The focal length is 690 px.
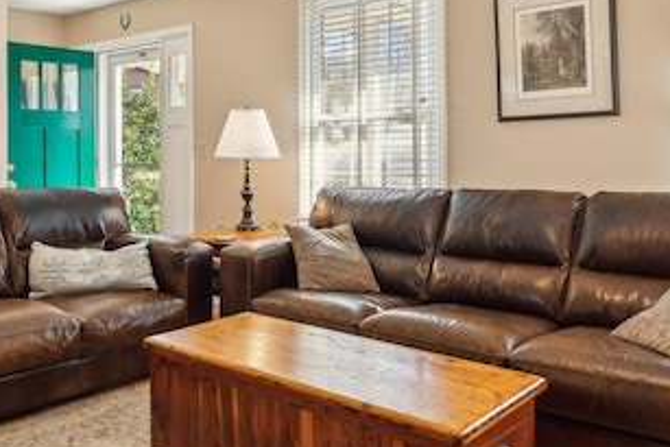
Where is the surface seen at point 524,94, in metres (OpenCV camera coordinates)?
(1.00, -0.71, 3.90)

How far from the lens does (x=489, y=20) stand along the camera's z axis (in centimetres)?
397

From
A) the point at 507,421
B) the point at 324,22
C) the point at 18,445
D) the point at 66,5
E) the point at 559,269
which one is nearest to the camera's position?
the point at 507,421

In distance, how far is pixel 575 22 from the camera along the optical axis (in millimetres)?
3710

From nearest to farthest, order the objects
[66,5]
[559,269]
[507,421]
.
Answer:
1. [507,421]
2. [559,269]
3. [66,5]

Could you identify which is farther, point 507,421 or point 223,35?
point 223,35

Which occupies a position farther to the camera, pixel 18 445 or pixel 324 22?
pixel 324 22

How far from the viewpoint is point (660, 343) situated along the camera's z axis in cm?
257

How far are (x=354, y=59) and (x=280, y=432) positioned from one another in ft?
9.44

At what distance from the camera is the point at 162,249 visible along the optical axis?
11.4 feet

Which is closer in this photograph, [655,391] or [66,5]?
[655,391]

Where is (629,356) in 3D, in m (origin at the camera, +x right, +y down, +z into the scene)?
(0.95, 0.43, 2.50)

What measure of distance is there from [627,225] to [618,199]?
0.14 meters

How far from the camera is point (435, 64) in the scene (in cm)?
416

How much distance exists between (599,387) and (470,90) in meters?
2.09

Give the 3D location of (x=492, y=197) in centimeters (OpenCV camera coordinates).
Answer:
(73, -14, 347)

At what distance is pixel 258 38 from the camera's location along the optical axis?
4.91 metres

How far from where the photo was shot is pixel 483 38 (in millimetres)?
4003

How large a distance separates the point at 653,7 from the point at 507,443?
2.43m

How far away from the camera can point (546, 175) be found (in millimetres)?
3898

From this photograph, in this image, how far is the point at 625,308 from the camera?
2931 mm

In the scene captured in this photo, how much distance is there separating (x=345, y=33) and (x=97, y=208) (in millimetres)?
1972

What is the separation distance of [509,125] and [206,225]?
2.45m
